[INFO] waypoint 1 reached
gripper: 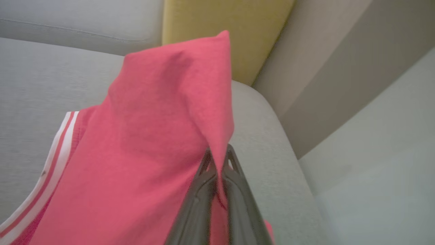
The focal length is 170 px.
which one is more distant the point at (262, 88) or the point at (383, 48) the point at (262, 88)
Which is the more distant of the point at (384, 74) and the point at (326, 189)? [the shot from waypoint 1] the point at (326, 189)
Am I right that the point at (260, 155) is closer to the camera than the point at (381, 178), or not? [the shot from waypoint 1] yes
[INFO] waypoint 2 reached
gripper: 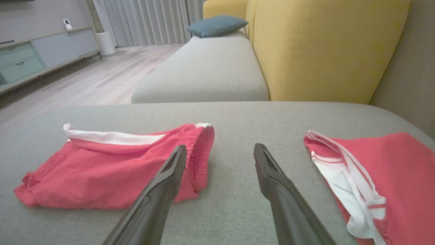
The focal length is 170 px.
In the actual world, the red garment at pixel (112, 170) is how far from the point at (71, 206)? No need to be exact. about 9 cm
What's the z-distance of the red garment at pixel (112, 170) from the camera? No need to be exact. about 21 cm
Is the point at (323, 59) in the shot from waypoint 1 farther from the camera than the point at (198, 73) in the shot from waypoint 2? no
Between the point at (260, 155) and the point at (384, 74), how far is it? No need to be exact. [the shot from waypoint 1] about 40 cm
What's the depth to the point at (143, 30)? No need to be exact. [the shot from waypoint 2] about 340 cm
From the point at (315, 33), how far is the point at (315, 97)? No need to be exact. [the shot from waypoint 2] about 19 cm
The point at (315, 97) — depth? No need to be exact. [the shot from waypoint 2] about 53 cm
